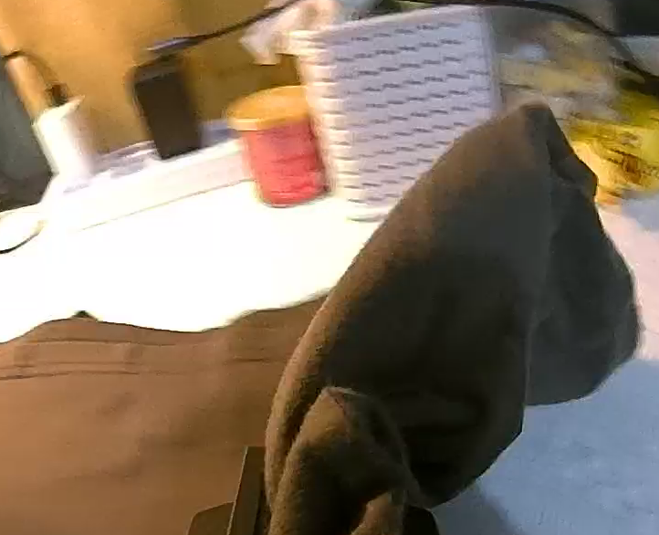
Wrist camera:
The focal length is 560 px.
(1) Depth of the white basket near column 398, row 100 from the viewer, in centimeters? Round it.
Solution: 28 cm.
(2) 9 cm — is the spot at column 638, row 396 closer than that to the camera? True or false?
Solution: False
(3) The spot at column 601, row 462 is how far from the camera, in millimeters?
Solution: Estimated at 177 mm.
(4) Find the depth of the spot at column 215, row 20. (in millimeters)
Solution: Close to 371 mm.
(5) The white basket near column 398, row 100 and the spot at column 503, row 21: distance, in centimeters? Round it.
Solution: Close to 7 cm.
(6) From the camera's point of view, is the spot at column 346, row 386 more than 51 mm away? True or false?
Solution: True
